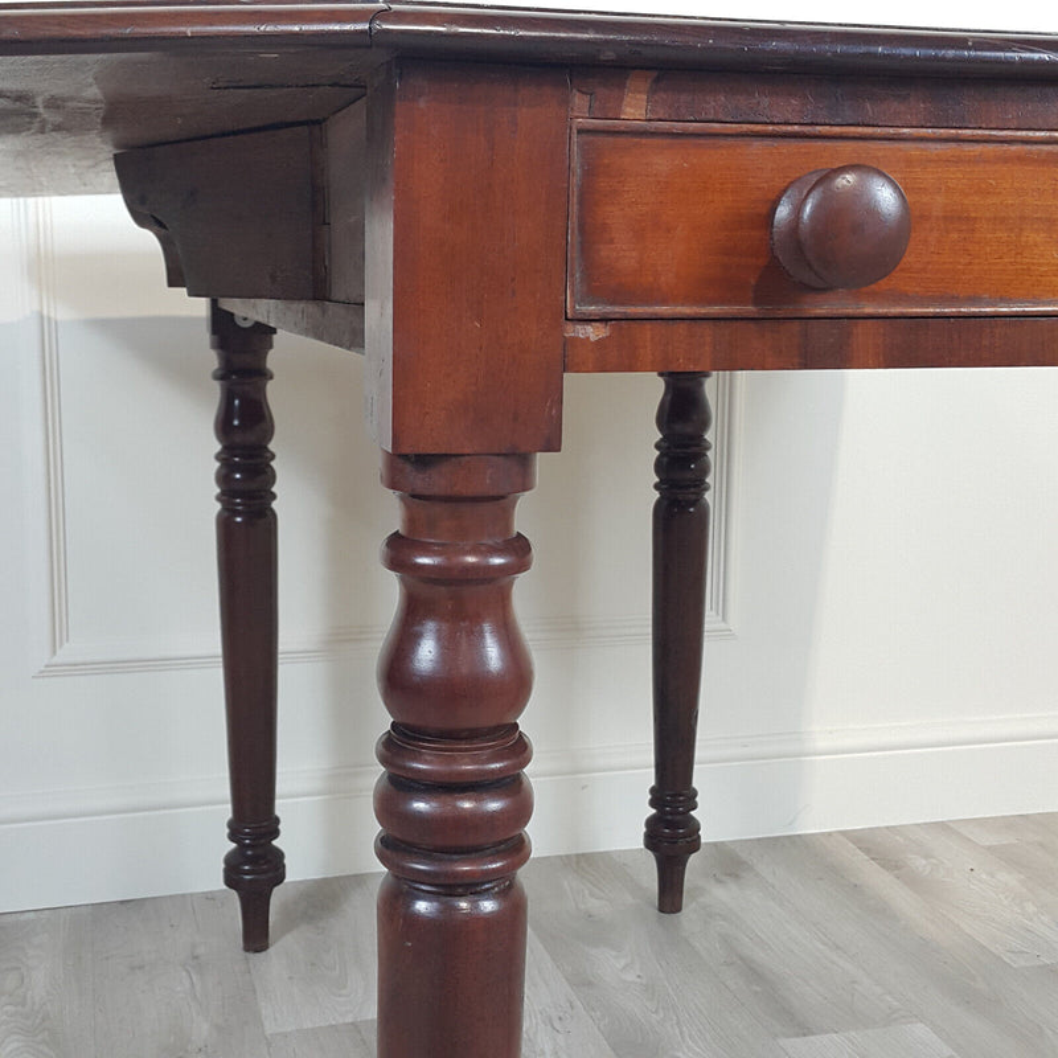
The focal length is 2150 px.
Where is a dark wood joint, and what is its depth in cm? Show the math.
Pixel: (234, 212)
Endpoints: (118, 172), (324, 244)
Apparent size = sqrt((324 - 118)^2 + (244 - 172)^2) = 218 px
True size ≈ 12.4 cm
Distance from the camera = focal length * true size / apparent size = 2150 * 12.4 / 218 = 122.3 cm
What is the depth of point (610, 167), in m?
0.96
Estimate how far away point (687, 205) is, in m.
0.97
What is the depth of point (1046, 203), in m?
1.02
